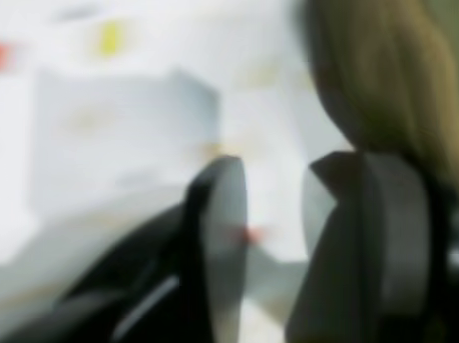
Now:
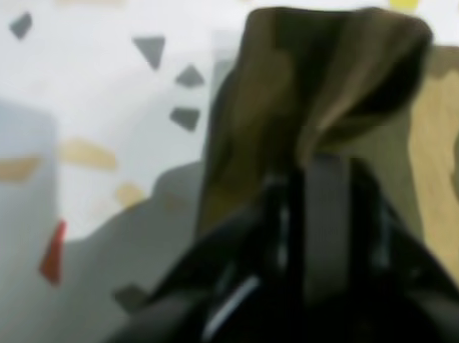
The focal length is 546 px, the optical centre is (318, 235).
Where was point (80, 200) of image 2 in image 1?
[230, 63]
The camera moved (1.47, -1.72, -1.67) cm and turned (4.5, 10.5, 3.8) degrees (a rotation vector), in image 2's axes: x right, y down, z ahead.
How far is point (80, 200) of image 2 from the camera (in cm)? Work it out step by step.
In image 1: (230, 63)
Lens distortion: small
Corrected for the turn = (230, 63) rotated by (-4.5, -10.5, -3.8) degrees = (116, 112)
Disparity in y = 112 − 200 = -88 px
Pixels from centre = 112 − 235 = -123 px
Depth = (focal length × move down − pixels from centre × move ahead) ÷ disparity = (546 × (-1.72) − (-123) × (-1.67)) ÷ (-88) = (-939.12 − 205.41) ÷ (-88) = -1144.53 ÷ (-88) = 13.0 cm
